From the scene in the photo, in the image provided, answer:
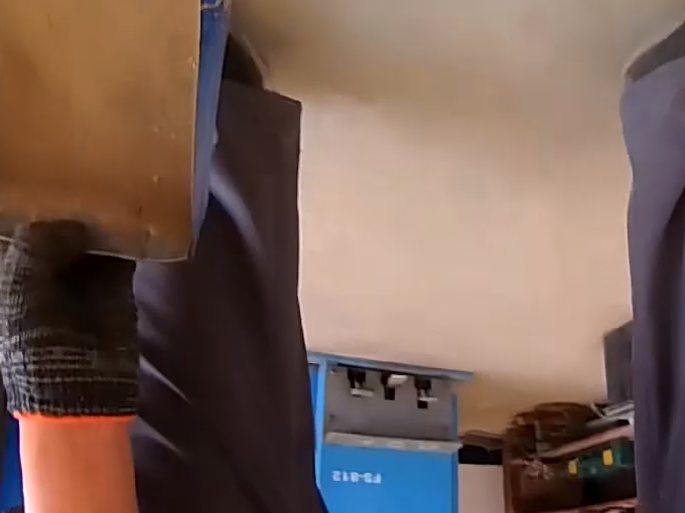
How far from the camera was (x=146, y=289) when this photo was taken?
455 millimetres

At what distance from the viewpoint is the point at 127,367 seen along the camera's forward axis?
12.73 inches

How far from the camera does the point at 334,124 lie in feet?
2.31

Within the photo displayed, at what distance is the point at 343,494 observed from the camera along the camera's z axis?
1.42 meters

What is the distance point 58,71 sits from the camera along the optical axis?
29.4 centimetres

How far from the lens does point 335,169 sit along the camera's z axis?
783 millimetres

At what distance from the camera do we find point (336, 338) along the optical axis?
1.42 meters

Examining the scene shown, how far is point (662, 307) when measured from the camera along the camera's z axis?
415 mm

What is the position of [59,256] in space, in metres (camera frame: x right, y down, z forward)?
(-0.153, 0.002, 0.308)

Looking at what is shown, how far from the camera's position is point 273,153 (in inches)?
21.15
